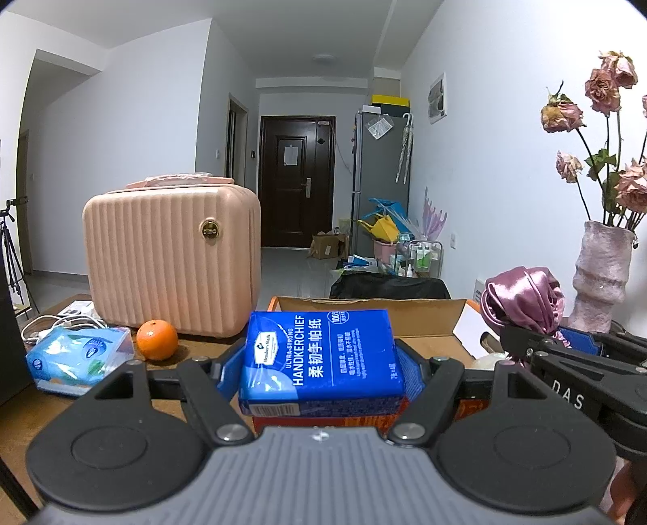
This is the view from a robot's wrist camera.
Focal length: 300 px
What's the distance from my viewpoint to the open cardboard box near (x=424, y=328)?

49.0cm

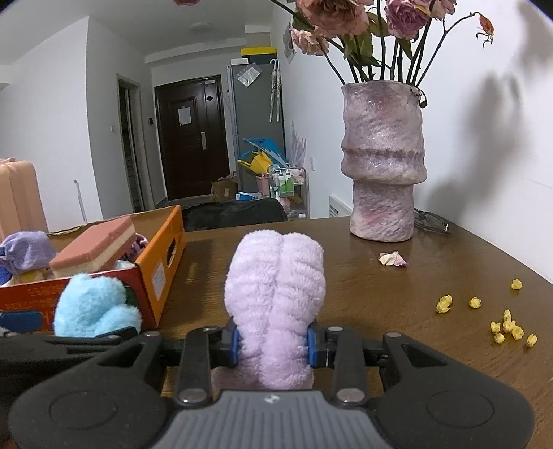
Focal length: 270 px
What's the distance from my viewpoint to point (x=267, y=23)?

283.7cm

